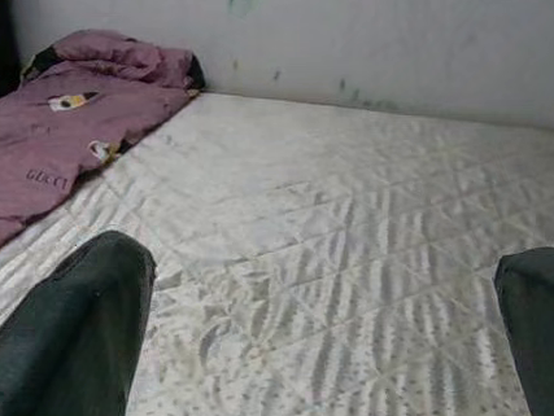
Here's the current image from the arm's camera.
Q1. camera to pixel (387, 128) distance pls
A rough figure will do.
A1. 1.4 m

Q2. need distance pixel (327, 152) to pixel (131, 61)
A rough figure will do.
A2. 0.7 m

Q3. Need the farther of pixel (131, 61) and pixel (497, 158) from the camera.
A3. pixel (131, 61)

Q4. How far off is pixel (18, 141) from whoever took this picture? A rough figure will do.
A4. 1.1 m

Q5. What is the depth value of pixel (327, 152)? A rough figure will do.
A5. 1.2 m

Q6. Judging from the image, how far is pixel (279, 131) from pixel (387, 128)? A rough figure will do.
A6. 0.3 m

